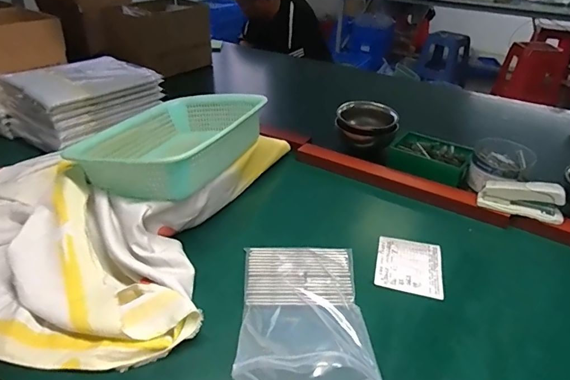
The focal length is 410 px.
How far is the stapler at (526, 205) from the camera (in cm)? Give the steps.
Endpoints: (481, 189), (563, 206)
Physical size ≈ 13.6 cm
Apparent size = sqrt((563 - 481)^2 + (206 - 189)^2) = 84 px
Depth = focal length * physical size / apparent size = 410 * 13.6 / 84 = 66.4 cm
